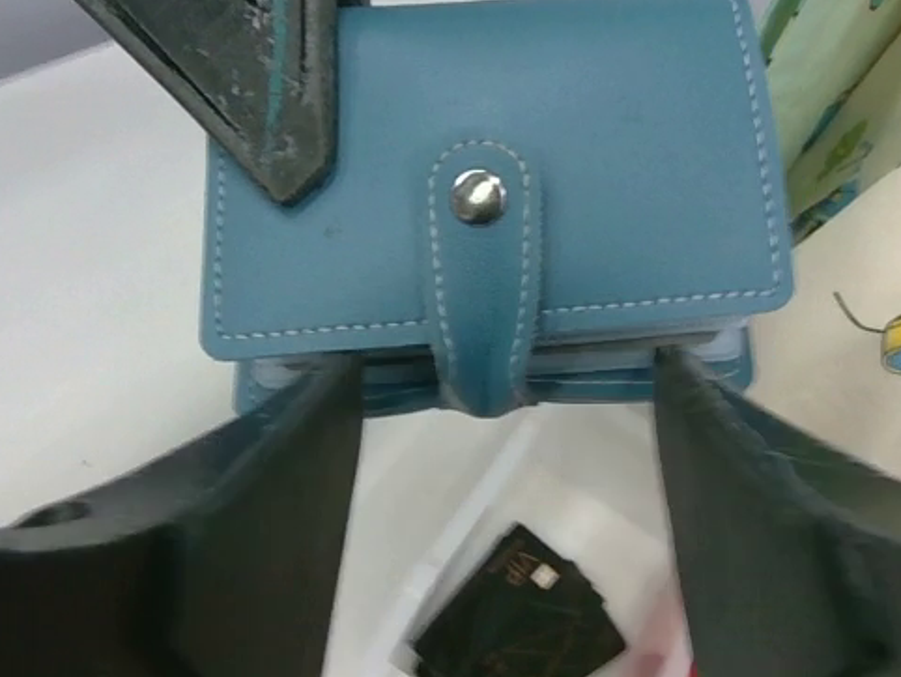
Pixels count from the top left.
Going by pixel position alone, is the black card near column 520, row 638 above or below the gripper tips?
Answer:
The black card near column 520, row 638 appears below the gripper tips in the picture.
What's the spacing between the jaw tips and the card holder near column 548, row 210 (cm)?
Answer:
It measures 2.9 cm.
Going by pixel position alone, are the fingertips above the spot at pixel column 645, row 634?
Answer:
Yes.
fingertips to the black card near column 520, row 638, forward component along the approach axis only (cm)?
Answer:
2.9 cm from the fingertips.
